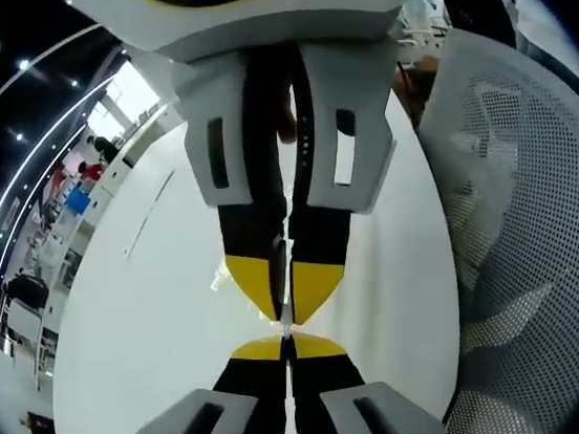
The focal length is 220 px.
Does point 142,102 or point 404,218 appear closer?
point 404,218

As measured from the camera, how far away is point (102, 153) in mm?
2753

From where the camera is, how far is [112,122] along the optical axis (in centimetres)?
344.9

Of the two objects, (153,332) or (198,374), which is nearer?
(198,374)

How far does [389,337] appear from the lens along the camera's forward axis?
0.146 m

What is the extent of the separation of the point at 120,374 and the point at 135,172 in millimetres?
947

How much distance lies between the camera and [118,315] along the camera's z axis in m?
0.312

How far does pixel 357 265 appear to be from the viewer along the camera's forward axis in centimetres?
19.7

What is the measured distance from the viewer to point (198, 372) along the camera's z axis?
0.188m

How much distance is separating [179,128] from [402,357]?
1.135m

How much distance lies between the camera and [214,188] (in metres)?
0.086

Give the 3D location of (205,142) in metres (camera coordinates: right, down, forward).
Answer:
(-0.032, -0.029, 0.077)

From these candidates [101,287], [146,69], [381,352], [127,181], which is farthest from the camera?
[146,69]

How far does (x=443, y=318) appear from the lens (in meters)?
0.133

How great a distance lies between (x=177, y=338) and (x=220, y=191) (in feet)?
0.800

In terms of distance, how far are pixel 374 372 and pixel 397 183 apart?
19.4cm

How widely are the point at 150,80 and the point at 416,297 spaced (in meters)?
4.706

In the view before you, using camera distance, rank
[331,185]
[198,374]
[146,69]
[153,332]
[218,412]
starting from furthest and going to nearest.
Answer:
[146,69], [153,332], [198,374], [331,185], [218,412]

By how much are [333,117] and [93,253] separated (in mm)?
948

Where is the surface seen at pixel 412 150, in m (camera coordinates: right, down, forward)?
(0.160, -0.089, 0.248)

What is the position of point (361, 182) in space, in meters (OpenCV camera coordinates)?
(0.025, -0.012, 0.074)

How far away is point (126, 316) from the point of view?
11.74 inches

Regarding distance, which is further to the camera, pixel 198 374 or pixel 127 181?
pixel 127 181
